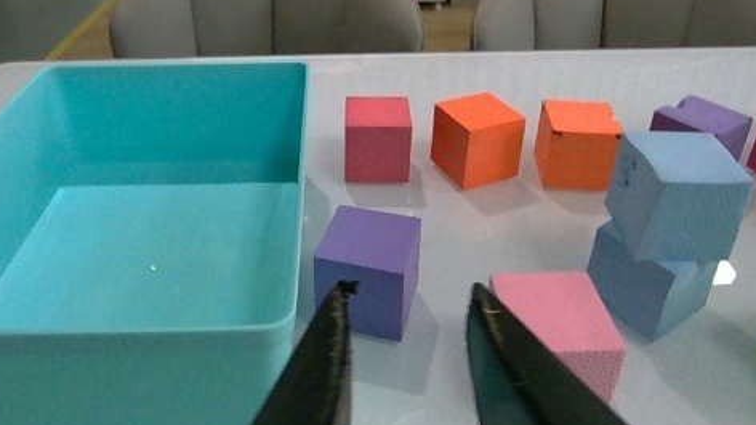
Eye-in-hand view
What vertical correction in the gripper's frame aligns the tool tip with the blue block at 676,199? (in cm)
down by 14.0 centimeters
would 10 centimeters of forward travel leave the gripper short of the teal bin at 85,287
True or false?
true
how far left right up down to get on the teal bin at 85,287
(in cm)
left by 19.0 centimeters, down by 25.4 centimeters
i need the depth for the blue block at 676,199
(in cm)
36.8 centimeters
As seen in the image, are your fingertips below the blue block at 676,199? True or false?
true
